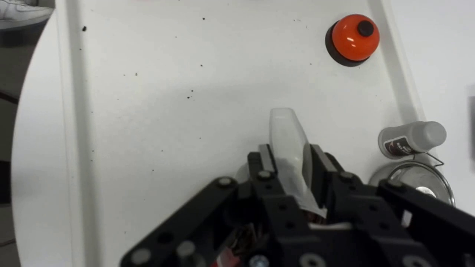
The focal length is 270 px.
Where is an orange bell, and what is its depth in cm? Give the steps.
Position in the image: (351, 37)
Opposite edges: (336, 23), (369, 56)
Size in pixels = sqrt((369 - 336)**2 + (56 - 23)**2) = 47 px
Real size ~ 6.4 cm
Distance = focal length * real size / size in pixels = 270 * 6.4 / 47 = 36.8 cm
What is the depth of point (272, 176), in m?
0.128
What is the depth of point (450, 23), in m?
0.445
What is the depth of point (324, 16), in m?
0.401
